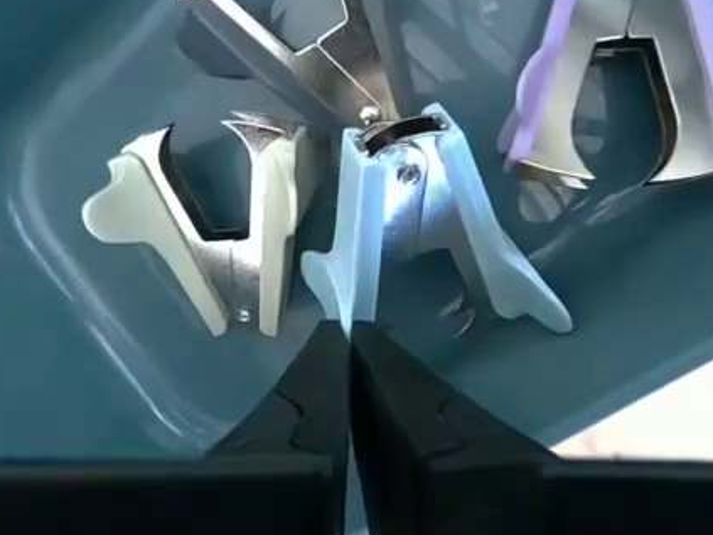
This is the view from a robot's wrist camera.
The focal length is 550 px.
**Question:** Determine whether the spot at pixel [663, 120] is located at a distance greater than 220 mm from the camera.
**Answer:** No

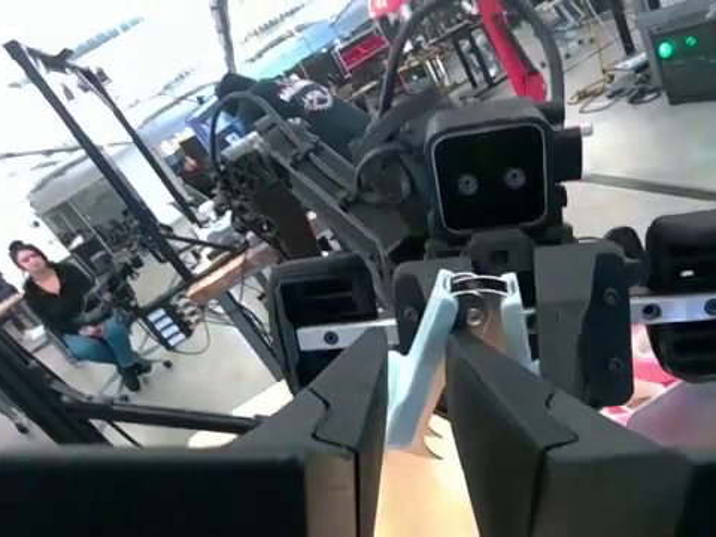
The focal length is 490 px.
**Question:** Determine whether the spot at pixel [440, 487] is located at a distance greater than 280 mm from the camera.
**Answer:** Yes

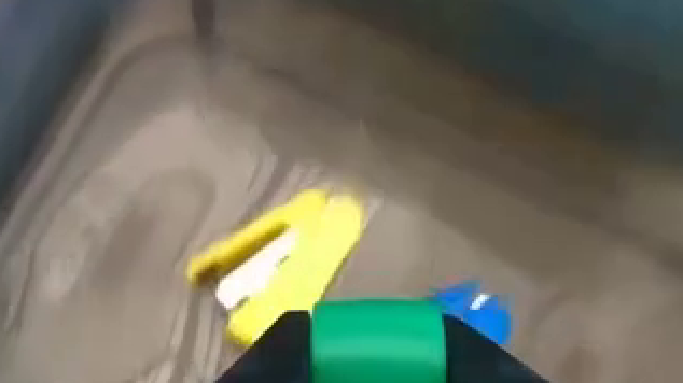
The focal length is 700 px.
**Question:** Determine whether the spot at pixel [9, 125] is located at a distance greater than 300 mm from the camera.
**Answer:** No

